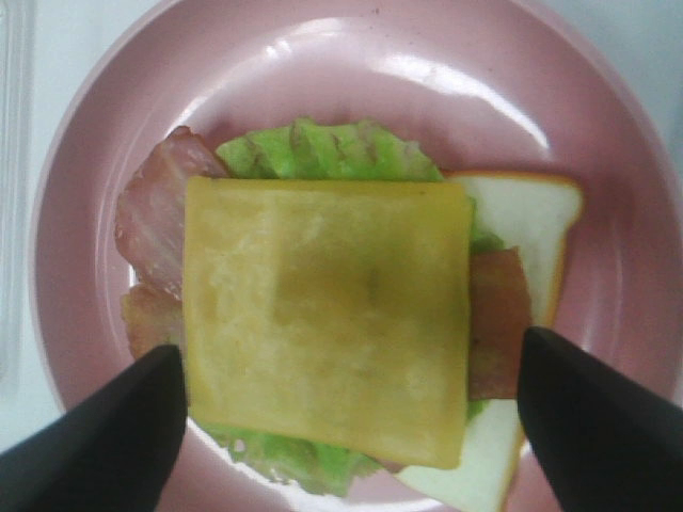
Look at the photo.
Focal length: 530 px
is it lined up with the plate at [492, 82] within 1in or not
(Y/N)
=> N
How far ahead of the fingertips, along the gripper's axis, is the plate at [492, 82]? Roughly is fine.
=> About 7cm, forward only.
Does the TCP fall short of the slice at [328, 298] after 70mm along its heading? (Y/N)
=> N
